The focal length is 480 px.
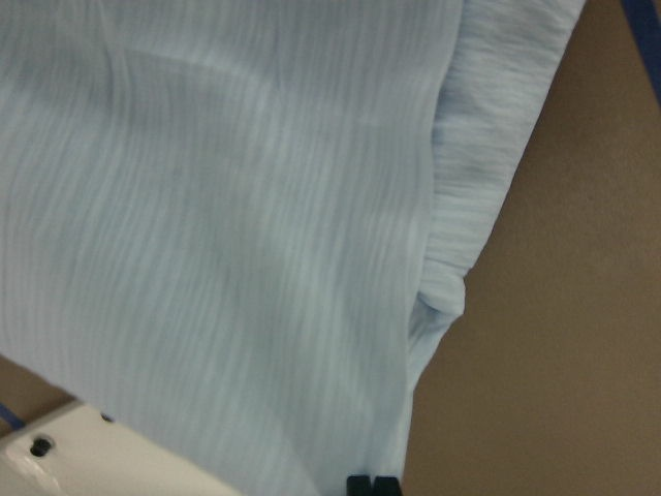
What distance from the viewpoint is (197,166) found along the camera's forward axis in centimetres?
20.7

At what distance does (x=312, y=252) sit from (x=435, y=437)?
0.469 ft

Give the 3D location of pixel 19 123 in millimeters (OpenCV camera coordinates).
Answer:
(-134, -53, 203)

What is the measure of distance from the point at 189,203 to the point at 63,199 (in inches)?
2.07

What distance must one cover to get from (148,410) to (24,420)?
145mm

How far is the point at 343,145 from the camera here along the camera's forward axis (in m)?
0.198

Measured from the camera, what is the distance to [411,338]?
0.651 ft

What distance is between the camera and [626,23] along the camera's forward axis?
178 millimetres

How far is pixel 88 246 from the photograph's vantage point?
0.669ft

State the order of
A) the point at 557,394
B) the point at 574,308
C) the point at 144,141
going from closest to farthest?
the point at 144,141, the point at 574,308, the point at 557,394

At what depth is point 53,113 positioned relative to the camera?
0.206m

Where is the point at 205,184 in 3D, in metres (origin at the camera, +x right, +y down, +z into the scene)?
(-0.055, -0.027, 0.207)

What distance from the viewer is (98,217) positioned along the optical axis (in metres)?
0.205

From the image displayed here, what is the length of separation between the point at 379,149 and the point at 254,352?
0.100m

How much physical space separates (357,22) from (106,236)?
13.5cm

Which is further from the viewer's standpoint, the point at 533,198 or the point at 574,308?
the point at 574,308

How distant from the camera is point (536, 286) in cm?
22.7

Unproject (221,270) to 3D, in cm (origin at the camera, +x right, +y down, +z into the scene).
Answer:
(-4.8, 1.0, 20.9)

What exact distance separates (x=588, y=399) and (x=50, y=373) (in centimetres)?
26.1

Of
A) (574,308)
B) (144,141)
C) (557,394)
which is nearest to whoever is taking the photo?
(144,141)

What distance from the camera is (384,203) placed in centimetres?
19.8

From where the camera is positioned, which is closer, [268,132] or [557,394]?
[268,132]

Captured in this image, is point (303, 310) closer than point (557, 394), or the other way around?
point (303, 310)
